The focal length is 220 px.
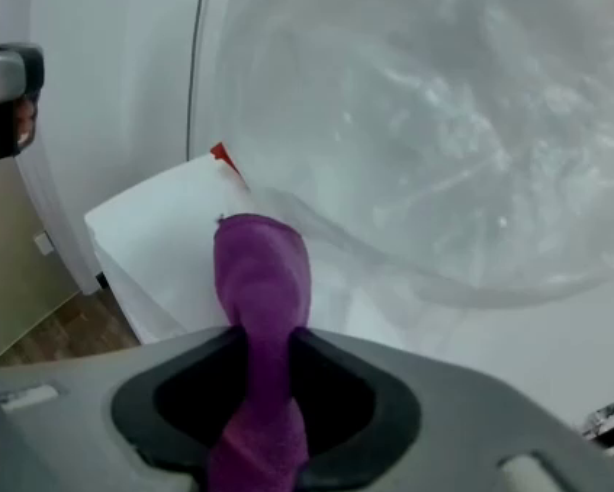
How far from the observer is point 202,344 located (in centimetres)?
8.2

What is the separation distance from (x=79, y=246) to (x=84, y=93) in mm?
511

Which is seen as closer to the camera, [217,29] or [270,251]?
[270,251]

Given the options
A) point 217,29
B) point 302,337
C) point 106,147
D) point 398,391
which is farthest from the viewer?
point 106,147

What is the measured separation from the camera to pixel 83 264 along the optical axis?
0.567 metres

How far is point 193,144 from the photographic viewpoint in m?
0.370

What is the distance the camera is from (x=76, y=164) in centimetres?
35.9

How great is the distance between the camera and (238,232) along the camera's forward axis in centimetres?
11.7

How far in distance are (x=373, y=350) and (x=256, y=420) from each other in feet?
0.230

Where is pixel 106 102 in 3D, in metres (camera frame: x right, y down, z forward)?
(-0.484, -0.345, 0.329)

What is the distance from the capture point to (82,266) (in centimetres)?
56.4

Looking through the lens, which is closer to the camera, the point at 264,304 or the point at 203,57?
the point at 264,304

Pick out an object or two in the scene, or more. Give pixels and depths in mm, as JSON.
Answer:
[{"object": "purple cloth", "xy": [264, 282], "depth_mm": 111}]

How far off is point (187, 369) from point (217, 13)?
43.9 cm

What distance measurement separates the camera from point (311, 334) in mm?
102

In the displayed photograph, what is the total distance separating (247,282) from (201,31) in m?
0.411

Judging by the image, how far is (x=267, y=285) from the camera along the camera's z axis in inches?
4.34

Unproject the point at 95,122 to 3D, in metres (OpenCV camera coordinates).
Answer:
(-0.523, -0.298, 0.338)
